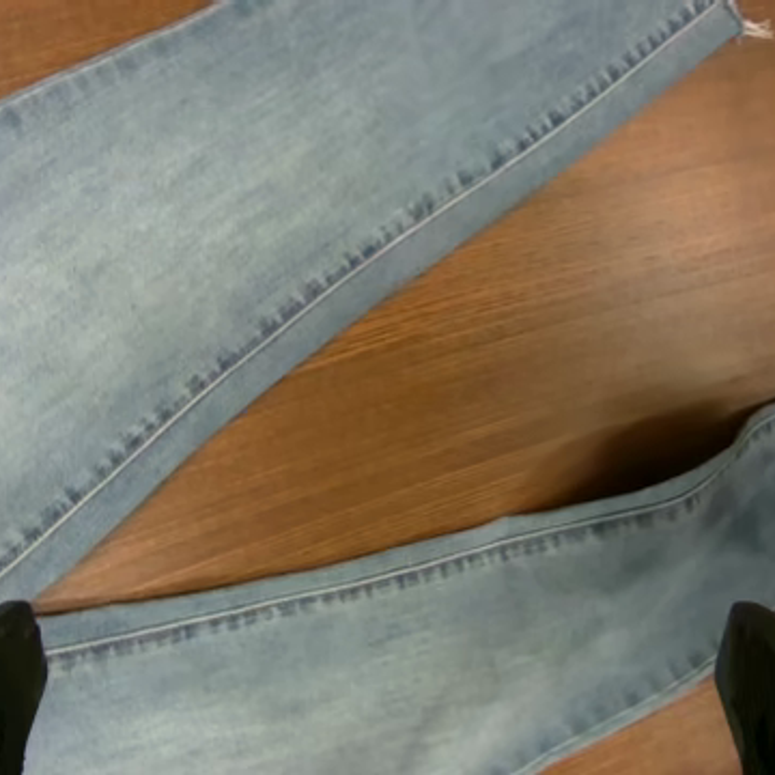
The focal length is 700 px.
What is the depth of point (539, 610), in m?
0.407
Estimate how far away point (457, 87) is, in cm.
37.8
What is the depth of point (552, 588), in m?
0.409
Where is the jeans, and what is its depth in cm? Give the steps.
Location: (5, 308)
Edges: (68, 73), (232, 414)
Apparent size = √((232 - 68)² + (414 - 73)²) = 378 px
Real size ≈ 18.2 cm
Depth = focal length × real size / apparent size = 700 × 18.2 / 378 = 33.7 cm
